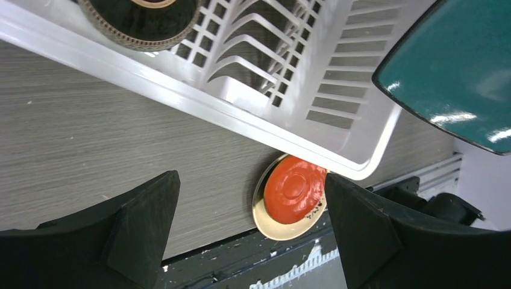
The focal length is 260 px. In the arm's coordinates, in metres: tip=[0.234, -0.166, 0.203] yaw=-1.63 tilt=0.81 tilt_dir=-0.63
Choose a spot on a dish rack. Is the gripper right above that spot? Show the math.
Dish rack: at (304, 103)
Going straight down, the gripper lands at: (173, 130)
Offset right in the picture ≈ 0.181 m
Offset up in the picture ≈ 0.029 m
Picture right, in the arm's axes = (cos(yaw), sin(yaw)) = (cos(-1.63), sin(-1.63)) = (-0.059, -0.998)
Picture up, in the arm's axes = (-sin(yaw), cos(yaw)) = (0.998, -0.059)
Move = offset right × picture right + offset up × picture up = 0.181 × (-0.059, -0.998) + 0.029 × (0.998, -0.059) = (0.018, -0.182) m
New position = tip + move = (0.234, -0.166) + (0.018, -0.182) = (0.252, -0.348) m
Length of the move = √(0.018² + (-0.182)²) = 0.183 m
Lined up (within 0.02 m)? 0.183 ≥ 0.02, so no
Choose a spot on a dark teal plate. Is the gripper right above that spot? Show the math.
Dark teal plate: at (442, 73)
Going straight down, the gripper lands at: (173, 130)
Offset right in the picture ≈ 0.137 m
Offset up in the picture ≈ 0.061 m
Picture right, in the arm's axes = (cos(yaw), sin(yaw)) = (cos(-1.63), sin(-1.63)) = (-0.059, -0.998)
Picture up, in the arm's axes = (-sin(yaw), cos(yaw)) = (0.998, -0.059)
Move = offset right × picture right + offset up × picture up = 0.137 × (-0.059, -0.998) + 0.061 × (0.998, -0.059) = (0.053, -0.140) m
New position = tip + move = (0.234, -0.166) + (0.053, -0.140) = (0.287, -0.306) m
Length of the move = √(0.053² + (-0.140)²) = 0.150 m
Lined up (within 0.02 m)? 0.150 ≥ 0.02, so no
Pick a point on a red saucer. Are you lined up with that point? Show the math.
Red saucer: at (295, 185)
Going straight down, the gripper lands at: (173, 130)
Offset right in the picture ≈ 0.178 m
Offset up in the picture ≈ -0.098 m
Picture right, in the arm's axes = (cos(yaw), sin(yaw)) = (cos(-1.63), sin(-1.63)) = (-0.059, -0.998)
Picture up, in the arm's axes = (-sin(yaw), cos(yaw)) = (0.998, -0.059)
Move = offset right × picture right + offset up × picture up = 0.178 × (-0.059, -0.998) + (-0.098) × (0.998, -0.059) = (-0.108, -0.172) m
New position = tip + move = (0.234, -0.166) + (-0.108, -0.172) = (0.126, -0.338) m
Length of the move = √((-0.108)² + (-0.172)²) = 0.203 m
Lined up (within 0.02 m)? 0.203 ≥ 0.02, so no
